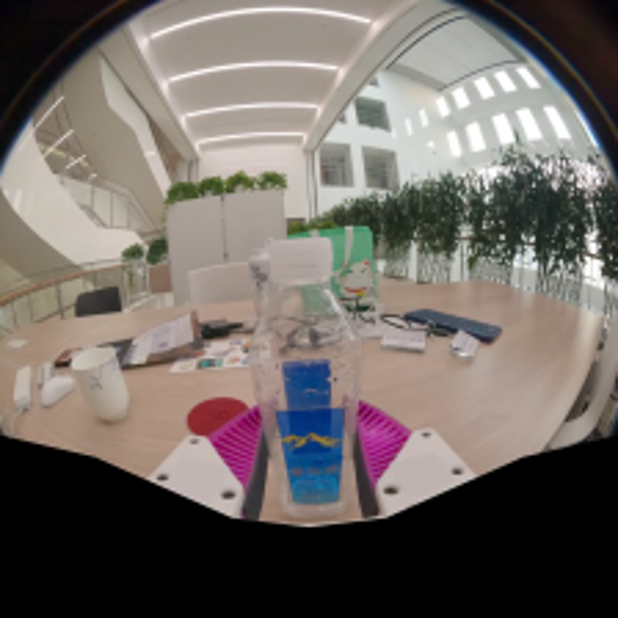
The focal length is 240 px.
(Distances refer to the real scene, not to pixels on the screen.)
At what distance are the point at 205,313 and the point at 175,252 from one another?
7.887 ft

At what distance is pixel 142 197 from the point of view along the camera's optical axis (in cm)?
461.9

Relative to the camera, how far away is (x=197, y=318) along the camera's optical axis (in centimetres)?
57.8

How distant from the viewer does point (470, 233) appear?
7.610 feet

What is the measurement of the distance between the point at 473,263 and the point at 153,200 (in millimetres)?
7091

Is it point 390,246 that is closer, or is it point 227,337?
point 227,337

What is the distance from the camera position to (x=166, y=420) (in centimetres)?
25.7

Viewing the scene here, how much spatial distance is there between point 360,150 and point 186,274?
5.54 meters

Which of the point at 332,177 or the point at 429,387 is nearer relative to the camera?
the point at 429,387

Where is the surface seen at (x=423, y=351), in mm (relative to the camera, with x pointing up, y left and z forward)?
(-87, -224, 436)

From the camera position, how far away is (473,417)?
227 mm

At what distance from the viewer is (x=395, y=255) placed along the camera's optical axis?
3.78 m

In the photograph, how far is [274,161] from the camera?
6033 mm

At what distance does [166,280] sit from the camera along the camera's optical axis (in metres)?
2.89

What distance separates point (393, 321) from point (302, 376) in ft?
1.93

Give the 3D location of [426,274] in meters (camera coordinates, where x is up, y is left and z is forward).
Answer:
(0.496, -1.729, 3.294)

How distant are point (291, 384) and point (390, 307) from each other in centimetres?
75.5

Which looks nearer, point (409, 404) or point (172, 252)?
point (409, 404)

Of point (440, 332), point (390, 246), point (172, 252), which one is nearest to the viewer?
point (440, 332)

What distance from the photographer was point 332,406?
9.8 cm

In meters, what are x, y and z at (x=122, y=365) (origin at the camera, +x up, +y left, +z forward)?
(-0.126, 0.409, 0.391)

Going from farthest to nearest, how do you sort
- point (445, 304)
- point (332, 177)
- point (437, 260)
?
1. point (332, 177)
2. point (437, 260)
3. point (445, 304)

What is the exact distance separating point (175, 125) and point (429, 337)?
6.68 meters
